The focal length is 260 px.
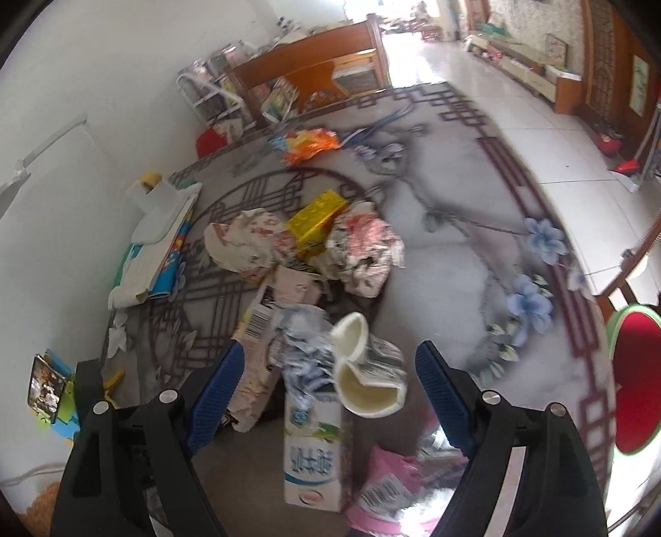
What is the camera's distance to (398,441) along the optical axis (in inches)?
7.40

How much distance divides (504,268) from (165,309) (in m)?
0.503

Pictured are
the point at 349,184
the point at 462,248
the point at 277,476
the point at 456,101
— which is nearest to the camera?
the point at 277,476

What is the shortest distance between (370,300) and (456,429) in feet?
0.667

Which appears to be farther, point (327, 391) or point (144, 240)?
point (144, 240)

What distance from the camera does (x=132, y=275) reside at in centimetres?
44.2

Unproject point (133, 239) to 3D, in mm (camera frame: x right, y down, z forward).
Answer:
(-499, -77, 521)

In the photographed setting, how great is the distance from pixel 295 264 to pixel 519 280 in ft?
0.778

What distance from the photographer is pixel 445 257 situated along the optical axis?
0.263 m

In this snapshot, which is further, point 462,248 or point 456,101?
point 456,101

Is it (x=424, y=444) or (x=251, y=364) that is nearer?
(x=424, y=444)

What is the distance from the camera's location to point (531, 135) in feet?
4.092

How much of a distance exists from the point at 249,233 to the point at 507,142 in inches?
16.13

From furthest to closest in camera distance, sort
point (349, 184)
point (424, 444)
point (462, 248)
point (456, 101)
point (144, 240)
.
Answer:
point (144, 240), point (456, 101), point (349, 184), point (462, 248), point (424, 444)

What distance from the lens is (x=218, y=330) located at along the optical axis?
12.65 inches

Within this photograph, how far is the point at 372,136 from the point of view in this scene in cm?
42.2

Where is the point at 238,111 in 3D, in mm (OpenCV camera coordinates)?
(-385, -664, 904)

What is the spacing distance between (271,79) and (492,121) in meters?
0.534

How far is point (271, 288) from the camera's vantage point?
25.1cm

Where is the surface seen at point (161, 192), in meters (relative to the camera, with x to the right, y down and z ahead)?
(-0.363, -0.168, 0.460)

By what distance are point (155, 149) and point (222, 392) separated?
0.938 meters

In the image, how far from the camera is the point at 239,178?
50.5cm

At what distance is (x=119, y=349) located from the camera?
1.281 ft
